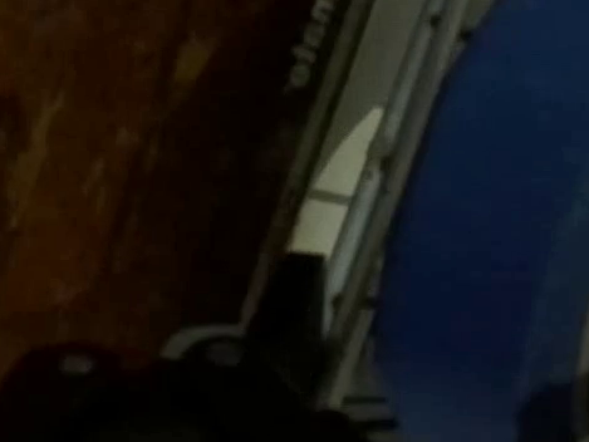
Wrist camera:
How far is the blue masking tape at [515, 176] from me, looking through this camera?
a. 43.1 centimeters
b. 23.4 centimeters
c. 12.7 centimeters
-> c
Tell me how far into the scene the dark strip at [320, 30] sits, measured from the camera.
a. 16.2 centimeters
b. 34.0 centimeters
-> a
Report the depth value at the spot at pixel [151, 44].
a. 17.8 centimeters
b. 9.3 centimeters
-> a
Tell me the distance from the camera to the spot at pixel [470, 219].
a. 46.5 centimeters
b. 20.0 centimeters
c. 13.1 centimeters
d. 30.5 centimeters
-> c
